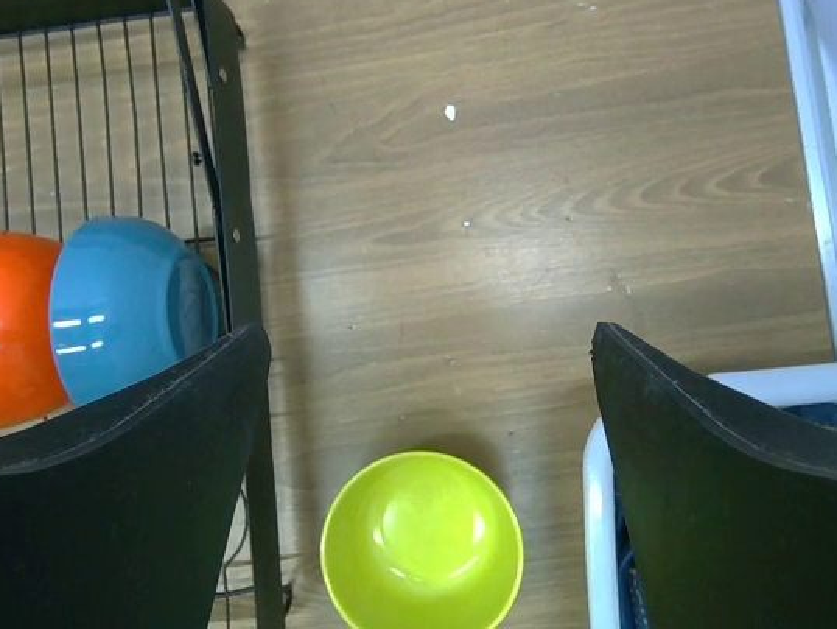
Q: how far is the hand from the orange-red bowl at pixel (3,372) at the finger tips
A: 26.8 centimetres
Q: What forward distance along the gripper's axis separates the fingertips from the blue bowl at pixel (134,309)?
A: 9.1 centimetres
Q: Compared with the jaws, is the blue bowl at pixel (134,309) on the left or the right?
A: left
